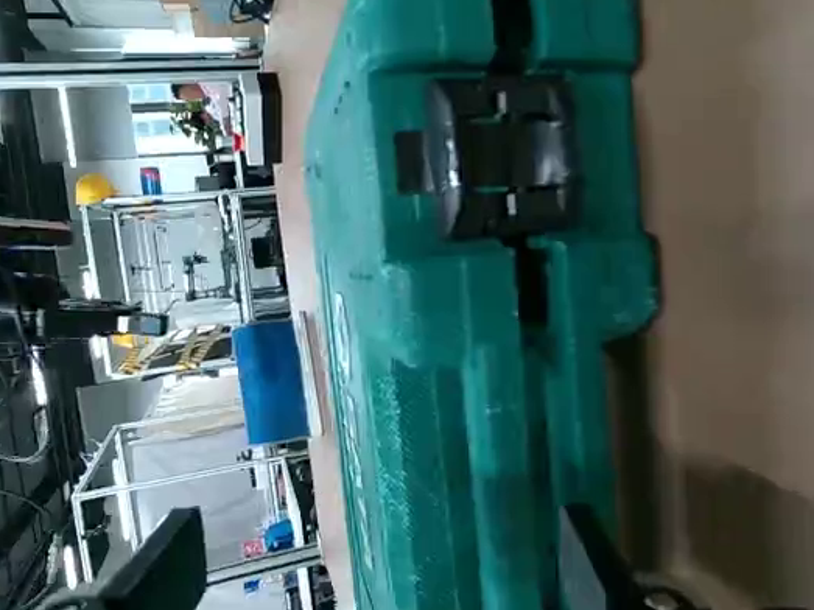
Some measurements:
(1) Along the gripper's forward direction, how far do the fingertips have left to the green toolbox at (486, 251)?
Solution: Along the tool axis, the green toolbox at (486, 251) sits beyond the tool tip by 2.3 cm.
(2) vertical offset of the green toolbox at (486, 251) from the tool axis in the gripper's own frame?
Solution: In the gripper's own frame, the vertical correction needed to align with the green toolbox at (486, 251) is 6.5 cm up.
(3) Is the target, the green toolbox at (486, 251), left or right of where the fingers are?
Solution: To center on the green toolbox at (486, 251), the arm must translate right.
